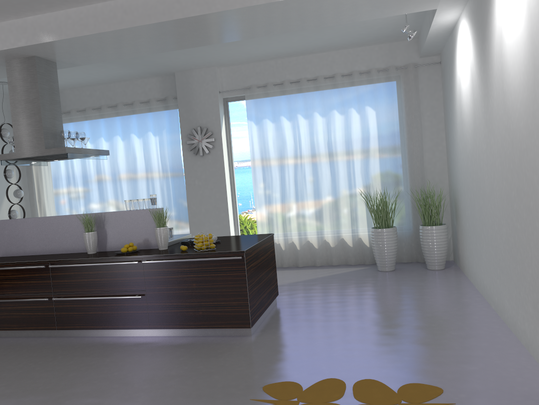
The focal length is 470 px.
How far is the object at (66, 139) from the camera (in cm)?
570.7
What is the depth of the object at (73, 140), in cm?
586.0
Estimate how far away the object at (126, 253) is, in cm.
508.0
